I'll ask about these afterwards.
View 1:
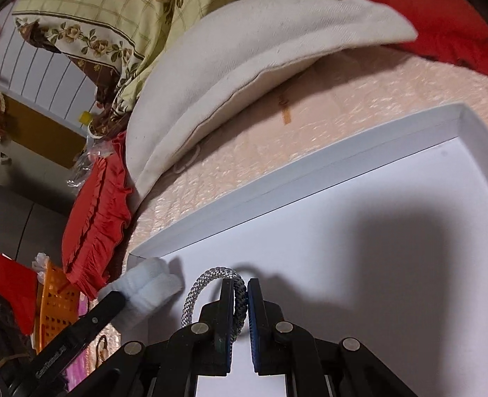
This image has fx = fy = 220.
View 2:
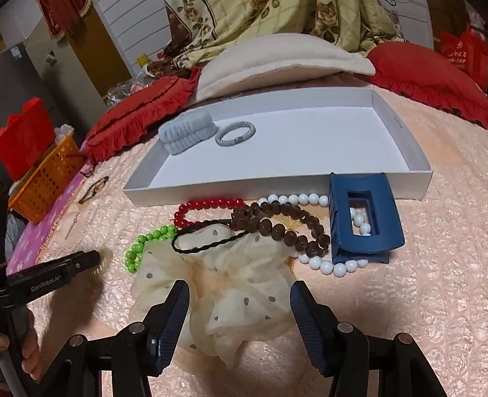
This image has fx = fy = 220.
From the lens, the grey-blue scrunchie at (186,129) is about 30 centimeters away.
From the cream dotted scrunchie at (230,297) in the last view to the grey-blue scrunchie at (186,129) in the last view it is 26 centimeters.
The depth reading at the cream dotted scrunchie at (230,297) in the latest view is 12 centimeters.
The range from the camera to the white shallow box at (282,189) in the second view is 19 centimeters.
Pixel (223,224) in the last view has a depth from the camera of 17 centimeters.
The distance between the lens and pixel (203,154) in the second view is 30 centimeters.
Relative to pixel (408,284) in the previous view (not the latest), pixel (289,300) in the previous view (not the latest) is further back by 4 centimeters.
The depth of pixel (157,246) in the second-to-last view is 21 centimeters.
